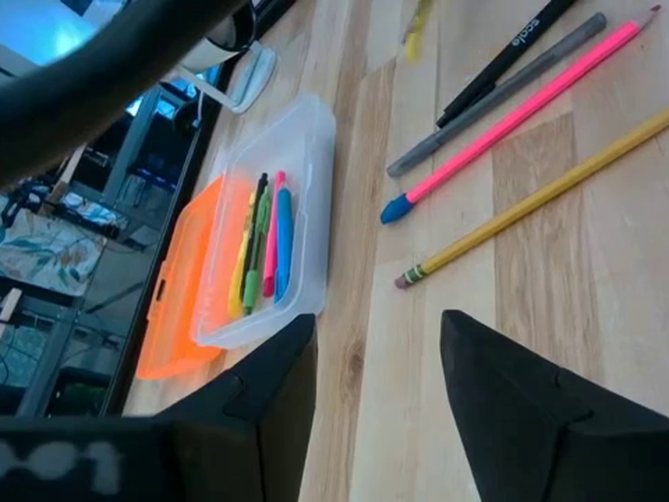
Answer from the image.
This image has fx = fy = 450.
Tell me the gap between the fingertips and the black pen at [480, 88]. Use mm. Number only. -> 229
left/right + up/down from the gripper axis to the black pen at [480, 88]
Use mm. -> 77 to the right and 58 up
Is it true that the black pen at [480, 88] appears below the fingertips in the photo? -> no
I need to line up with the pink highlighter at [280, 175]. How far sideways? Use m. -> 0.071 to the left
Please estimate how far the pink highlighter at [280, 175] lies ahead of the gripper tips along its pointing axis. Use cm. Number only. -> 34.3
